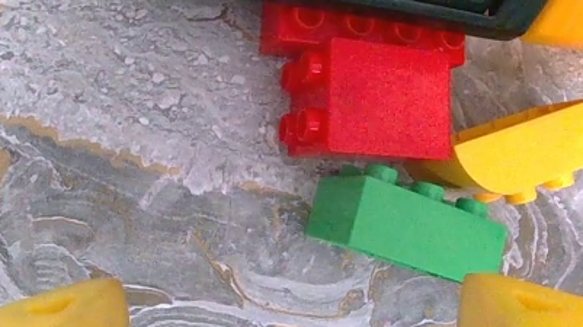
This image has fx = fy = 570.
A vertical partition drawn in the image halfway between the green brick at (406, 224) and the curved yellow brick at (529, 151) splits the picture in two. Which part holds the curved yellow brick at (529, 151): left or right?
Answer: Right
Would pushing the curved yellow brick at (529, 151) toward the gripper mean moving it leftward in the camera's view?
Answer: Yes
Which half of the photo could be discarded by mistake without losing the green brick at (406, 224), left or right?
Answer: Left
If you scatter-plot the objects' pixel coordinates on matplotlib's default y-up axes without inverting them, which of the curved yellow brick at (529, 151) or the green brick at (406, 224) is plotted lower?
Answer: The curved yellow brick
